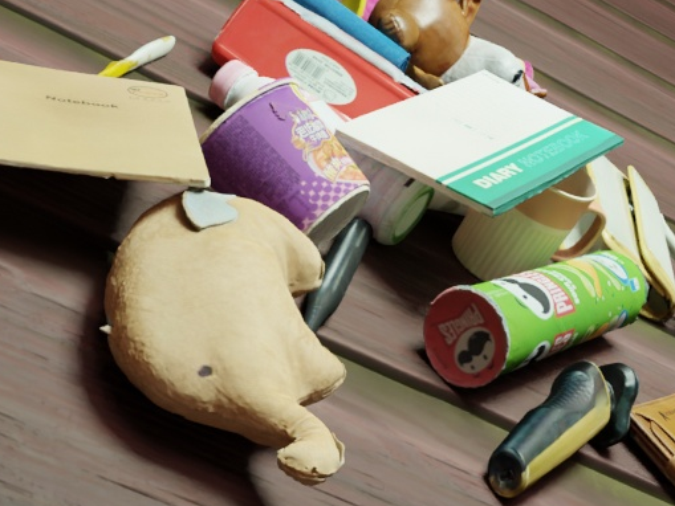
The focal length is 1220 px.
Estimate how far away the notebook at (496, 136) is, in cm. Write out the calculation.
Edge pixels: (338, 129), (621, 141)
Real size across the line of sight ≈ 22.7 cm
Size in pixels = sqrt((621 - 338)^2 + (141 - 129)^2) = 283 px
Distance = focal length * real size / size in pixels = 1220 * 22.7 / 283 = 97.9 cm
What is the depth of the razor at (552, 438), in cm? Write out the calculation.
Edge pixels: (486, 465), (638, 383)
Real size across the line of sight ≈ 12.0 cm
Size in pixels = sqrt((638 - 486)^2 + (465 - 383)^2) = 173 px
Distance = focal length * real size / size in pixels = 1220 * 12.0 / 173 = 84.6 cm
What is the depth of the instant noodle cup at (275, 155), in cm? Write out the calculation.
Edge pixels: (222, 111), (359, 212)
Real size across the line of sight ≈ 12.1 cm
Size in pixels = sqrt((359 - 222)^2 + (212 - 111)^2) = 170 px
Distance = focal length * real size / size in pixels = 1220 * 12.1 / 170 = 86.8 cm
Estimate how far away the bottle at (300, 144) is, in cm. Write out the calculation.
Edge pixels: (210, 85), (424, 207)
Real size across the line of sight ≈ 19.7 cm
Size in pixels = sqrt((424 - 210)^2 + (207 - 85)^2) = 246 px
Distance = focal length * real size / size in pixels = 1220 * 19.7 / 246 = 97.7 cm
